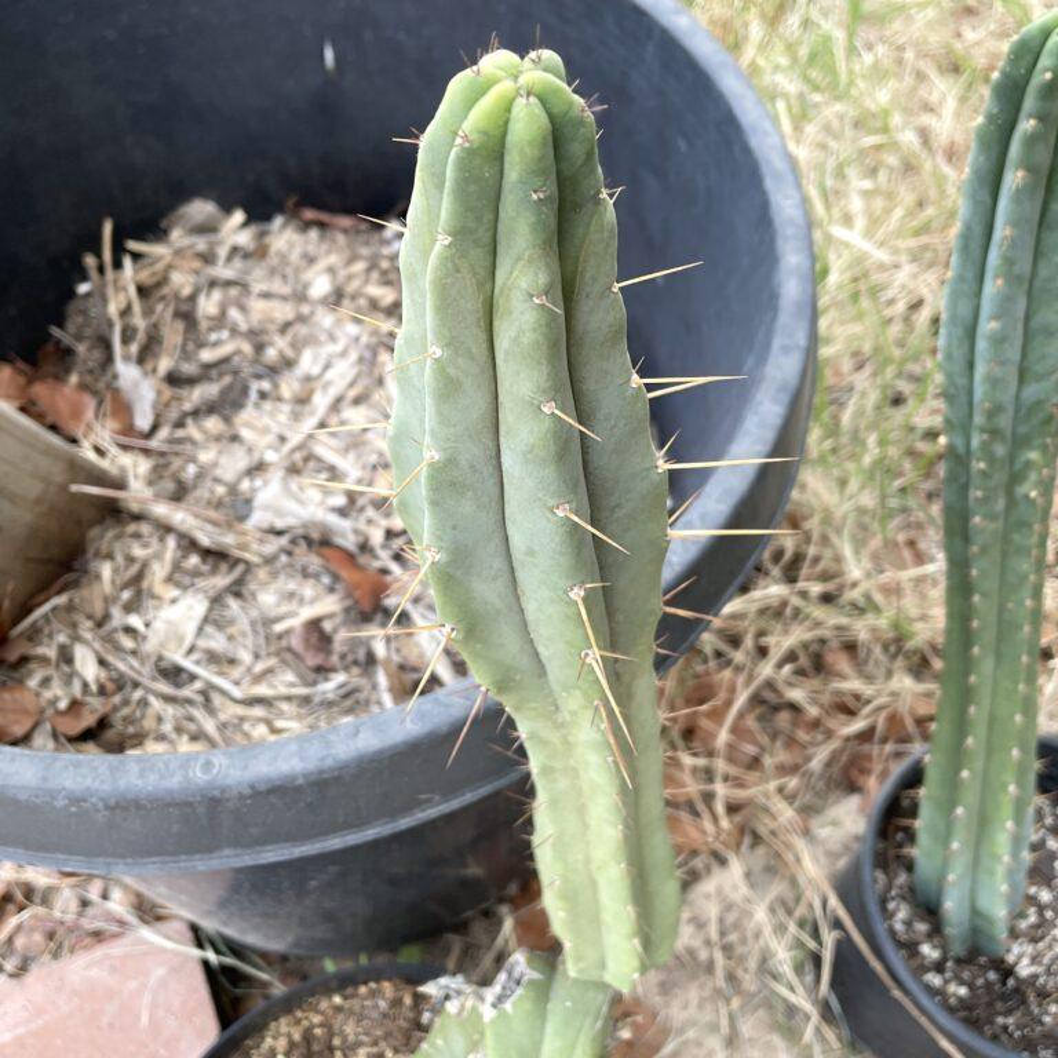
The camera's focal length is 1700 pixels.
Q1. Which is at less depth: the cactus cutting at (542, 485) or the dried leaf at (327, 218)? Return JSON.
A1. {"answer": "cactus cutting"}

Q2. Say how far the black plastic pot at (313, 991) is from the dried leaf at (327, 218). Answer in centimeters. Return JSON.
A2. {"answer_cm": 39.8}

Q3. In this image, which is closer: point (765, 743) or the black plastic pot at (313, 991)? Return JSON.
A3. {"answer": "black plastic pot at (313, 991)"}

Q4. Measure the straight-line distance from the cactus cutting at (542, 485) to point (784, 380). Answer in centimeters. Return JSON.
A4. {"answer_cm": 16.1}

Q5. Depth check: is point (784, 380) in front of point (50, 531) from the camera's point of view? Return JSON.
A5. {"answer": true}

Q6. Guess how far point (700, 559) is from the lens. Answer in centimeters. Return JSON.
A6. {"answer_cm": 58.0}

